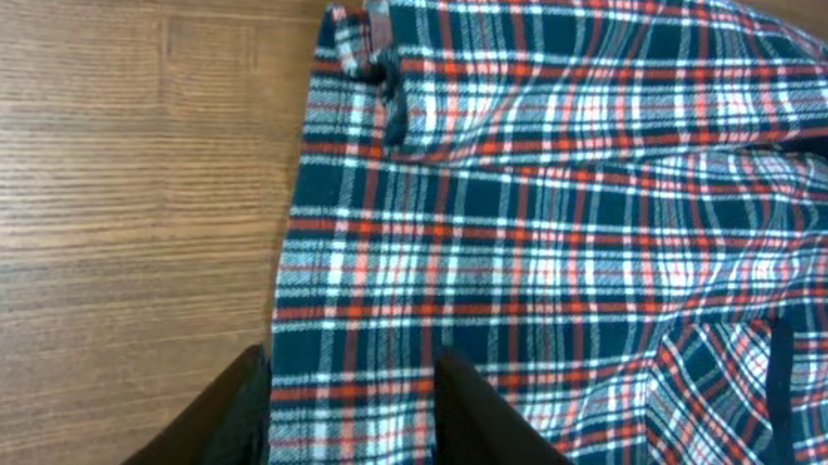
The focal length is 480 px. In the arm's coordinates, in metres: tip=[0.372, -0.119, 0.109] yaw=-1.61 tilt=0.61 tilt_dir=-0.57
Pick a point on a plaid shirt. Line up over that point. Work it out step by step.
Plaid shirt: at (549, 198)
Going straight down, the gripper lands at: (261, 291)
Error right in the picture ≈ 0.150 m
Error up in the picture ≈ 0.045 m
Picture right, in the arm's axes = (cos(yaw), sin(yaw)) = (cos(-1.61), sin(-1.61)) = (-0.039, -0.999)
Picture up, in the arm's axes = (-sin(yaw), cos(yaw)) = (0.999, -0.039)
Move = error right × picture right + error up × picture up = 0.150 × (-0.039, -0.999) + 0.045 × (0.999, -0.039) = (0.039, -0.152) m
Target = tip + move = (0.372, -0.119) + (0.039, -0.152) = (0.411, -0.271) m
Distance to move = √(0.039² + (-0.152)²) = 0.157 m
Already lined up (within 0.02 m)? 0.157 ≥ 0.02, so no
